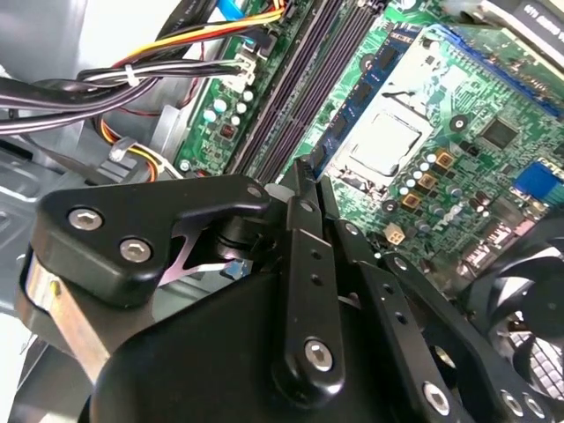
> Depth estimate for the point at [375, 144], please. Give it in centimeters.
~23.4 cm
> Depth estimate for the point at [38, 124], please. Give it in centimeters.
~15.6 cm
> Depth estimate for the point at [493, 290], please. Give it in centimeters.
~22.9 cm
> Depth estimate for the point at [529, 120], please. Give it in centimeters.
~23.2 cm
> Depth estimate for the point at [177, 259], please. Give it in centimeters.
~9.4 cm
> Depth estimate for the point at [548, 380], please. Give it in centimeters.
~18.0 cm
